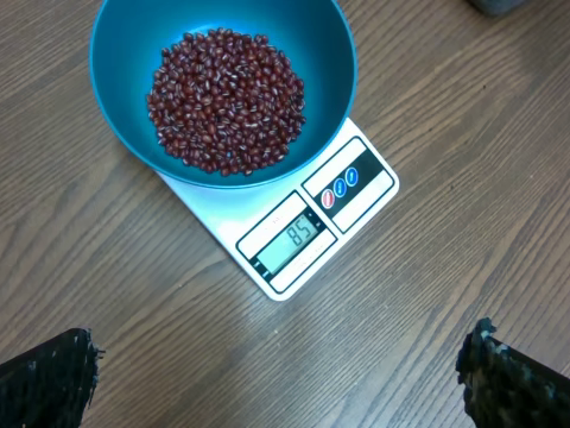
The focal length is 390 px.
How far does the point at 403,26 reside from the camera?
1.243ft

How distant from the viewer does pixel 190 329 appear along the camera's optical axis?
31.1cm

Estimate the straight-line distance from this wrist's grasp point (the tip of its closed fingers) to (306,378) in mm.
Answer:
245

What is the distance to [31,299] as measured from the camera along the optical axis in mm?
298

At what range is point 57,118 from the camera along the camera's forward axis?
0.322 meters

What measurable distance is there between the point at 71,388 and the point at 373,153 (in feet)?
0.957

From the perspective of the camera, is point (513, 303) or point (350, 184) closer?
point (350, 184)

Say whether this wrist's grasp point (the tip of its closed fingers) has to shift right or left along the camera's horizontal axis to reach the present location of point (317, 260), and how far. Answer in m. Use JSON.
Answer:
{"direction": "right", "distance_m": 0.028}

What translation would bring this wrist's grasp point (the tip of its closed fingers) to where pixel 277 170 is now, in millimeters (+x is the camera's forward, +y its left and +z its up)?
(189, 4, 66)

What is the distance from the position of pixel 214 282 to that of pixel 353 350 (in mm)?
130

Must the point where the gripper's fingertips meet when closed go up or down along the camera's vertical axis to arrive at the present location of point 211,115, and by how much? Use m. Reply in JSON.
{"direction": "up", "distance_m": 0.107}

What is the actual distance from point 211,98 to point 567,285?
0.364m

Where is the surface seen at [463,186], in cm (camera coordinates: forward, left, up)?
(36.2, -16.8, 2.6)

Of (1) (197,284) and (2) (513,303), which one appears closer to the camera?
(1) (197,284)

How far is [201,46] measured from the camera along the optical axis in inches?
11.76

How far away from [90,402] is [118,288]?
0.088m

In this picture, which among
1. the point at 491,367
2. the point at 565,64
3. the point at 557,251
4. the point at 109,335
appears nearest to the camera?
the point at 491,367

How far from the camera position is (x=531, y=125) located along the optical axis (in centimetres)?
38.2

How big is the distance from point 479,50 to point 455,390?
326mm

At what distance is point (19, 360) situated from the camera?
2.88 inches

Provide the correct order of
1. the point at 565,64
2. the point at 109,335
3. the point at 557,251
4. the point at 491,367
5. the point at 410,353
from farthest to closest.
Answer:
1. the point at 565,64
2. the point at 557,251
3. the point at 410,353
4. the point at 109,335
5. the point at 491,367

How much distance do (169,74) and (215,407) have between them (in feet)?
0.859

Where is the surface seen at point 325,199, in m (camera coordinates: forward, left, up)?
(0.322, -0.034, 0.012)

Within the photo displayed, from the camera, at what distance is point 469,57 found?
15.12 inches

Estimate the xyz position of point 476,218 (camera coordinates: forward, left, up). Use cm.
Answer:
(35.9, -17.9, -0.4)

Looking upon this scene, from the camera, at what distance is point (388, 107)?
0.364 metres
